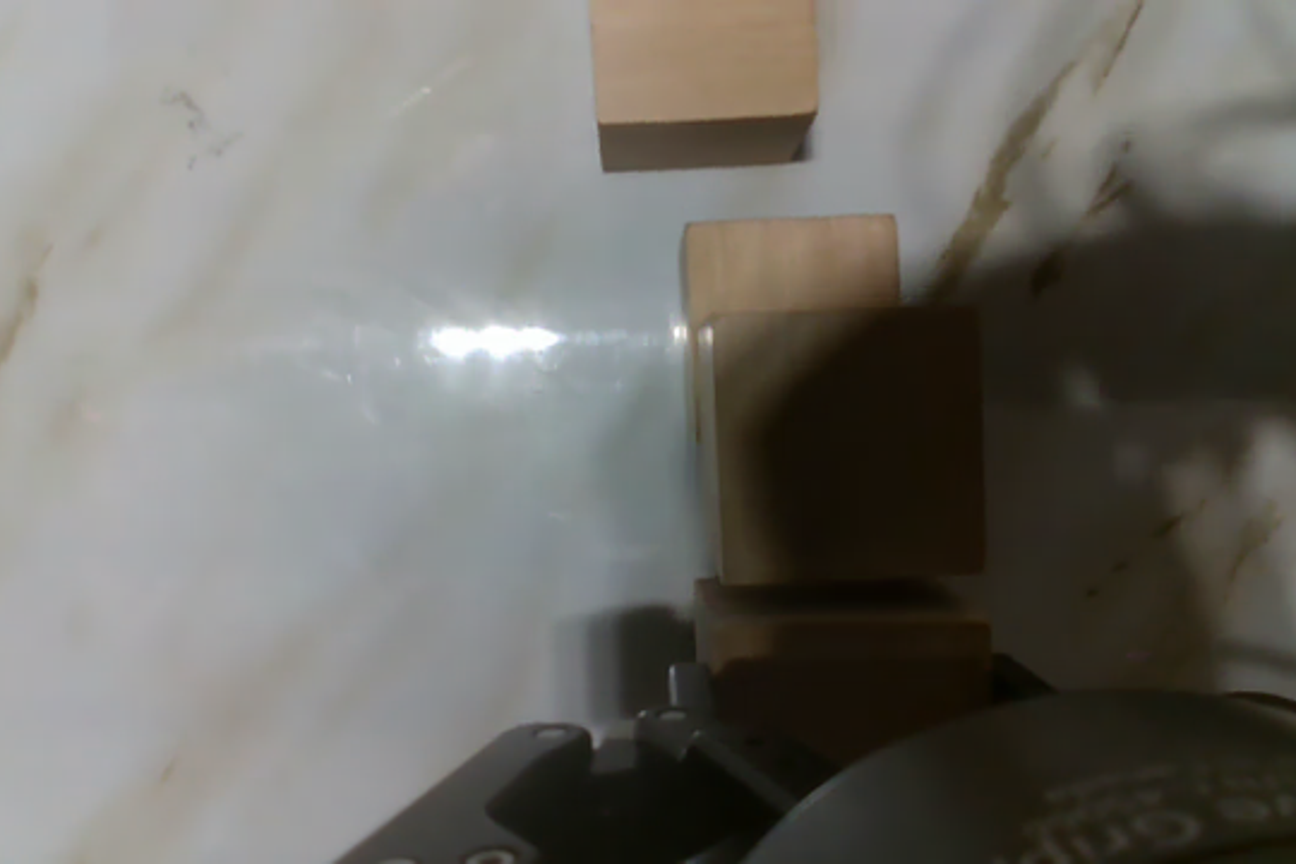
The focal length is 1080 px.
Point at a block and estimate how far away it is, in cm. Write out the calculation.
Pixel: (704, 61)
Endpoints: (596, 85), (817, 85)
Size in pixels = 817 − 596 = 221 px
True size ≈ 4.9 cm
Depth = focal length × true size ÷ size in pixels = 1080 × 4.9 ÷ 221 = 23.9 cm
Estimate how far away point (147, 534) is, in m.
0.290
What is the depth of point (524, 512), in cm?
29.3
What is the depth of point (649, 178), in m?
0.291
